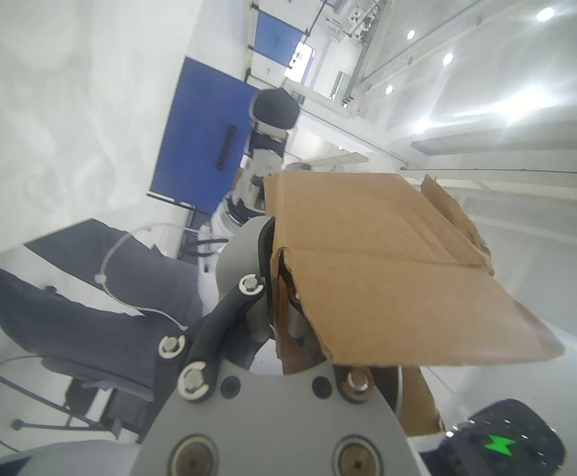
1. Identify the one closer to the camera: pixel (331, 89) or pixel (480, 158).
The nearer one is pixel (480, 158).
2. From this vantage point, how far off is pixel (502, 244)? Roughly is fine.
I'd say 5.6 meters.
3. Tell me the distance from the viewpoint to pixel (326, 38). Roughly is fine.
Somewhere near 6.1 meters.
4. I'm wondering how far pixel (281, 61) is from pixel (331, 89). Roughly is fine.
About 2.6 meters.
5. For pixel (336, 28) and pixel (468, 388), which is farther from the camera?
pixel (336, 28)
6. depth from camera for pixel (281, 61)
Roughly is fine.
4.9 meters or so.
7. Estimate, in the real 3D scene, the distance from pixel (502, 244) to pixel (336, 28). Roughly is fine.
Straight line: 7.9 meters.
